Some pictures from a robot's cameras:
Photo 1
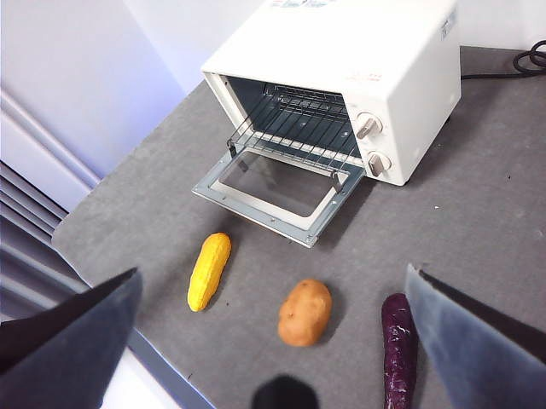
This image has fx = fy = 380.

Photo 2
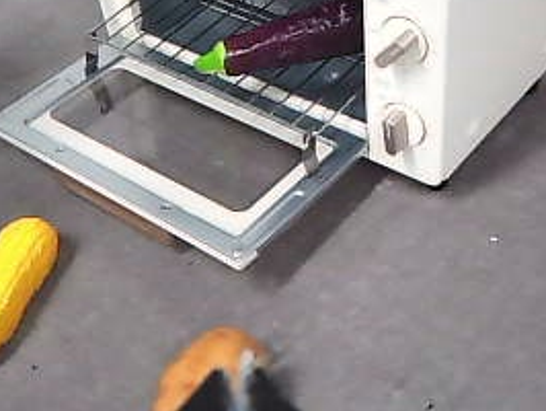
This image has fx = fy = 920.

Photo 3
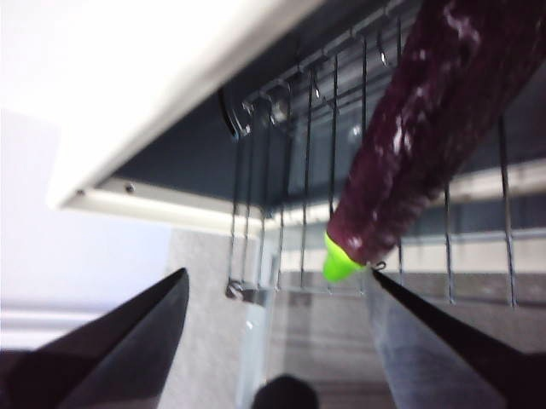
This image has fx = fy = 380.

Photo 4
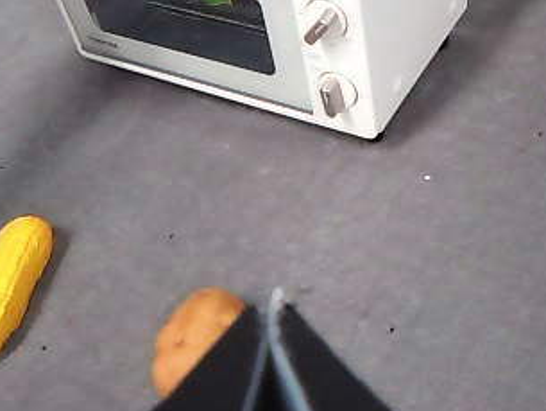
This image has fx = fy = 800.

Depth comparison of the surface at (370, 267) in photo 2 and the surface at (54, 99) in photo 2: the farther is the surface at (54, 99) in photo 2.
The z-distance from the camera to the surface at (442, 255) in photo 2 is 0.695 m.
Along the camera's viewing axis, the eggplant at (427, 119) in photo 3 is 0.138 m out.
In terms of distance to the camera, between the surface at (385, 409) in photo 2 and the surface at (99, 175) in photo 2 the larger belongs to the surface at (99, 175) in photo 2.
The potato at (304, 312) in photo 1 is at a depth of 0.494 m.
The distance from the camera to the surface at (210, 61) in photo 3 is 0.143 m.
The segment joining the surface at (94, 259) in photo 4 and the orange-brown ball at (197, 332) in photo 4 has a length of 0.175 m.
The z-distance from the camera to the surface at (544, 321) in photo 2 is 0.646 m.
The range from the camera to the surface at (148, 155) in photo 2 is 0.805 m.
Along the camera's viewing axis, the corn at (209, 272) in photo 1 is 0.615 m out.
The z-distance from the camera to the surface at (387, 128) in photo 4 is 0.751 m.
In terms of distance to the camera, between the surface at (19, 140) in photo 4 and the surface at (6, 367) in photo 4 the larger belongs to the surface at (19, 140) in photo 4.
